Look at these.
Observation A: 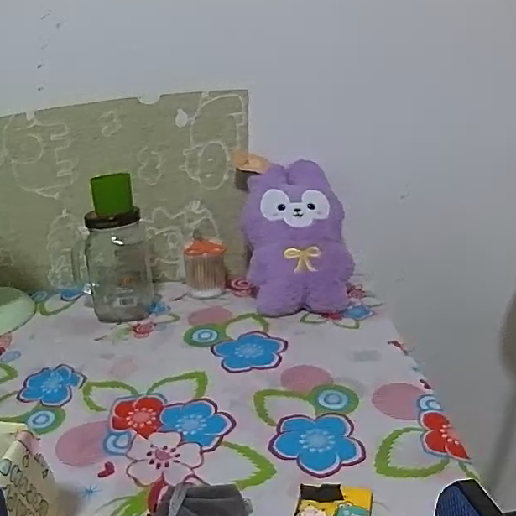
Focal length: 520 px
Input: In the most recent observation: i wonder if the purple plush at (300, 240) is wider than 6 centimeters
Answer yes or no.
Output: Yes
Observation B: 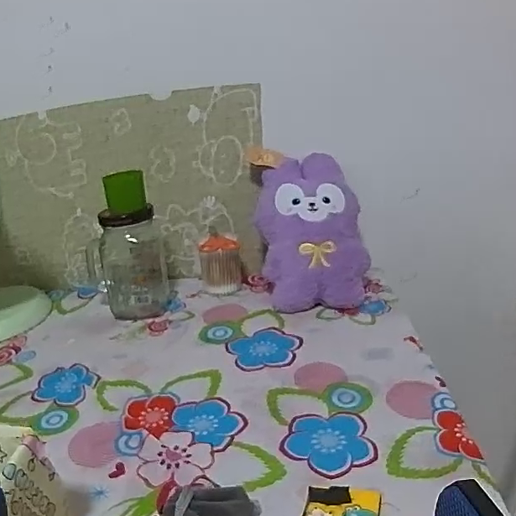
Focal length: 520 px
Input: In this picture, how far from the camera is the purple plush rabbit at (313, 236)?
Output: 62.7 centimeters
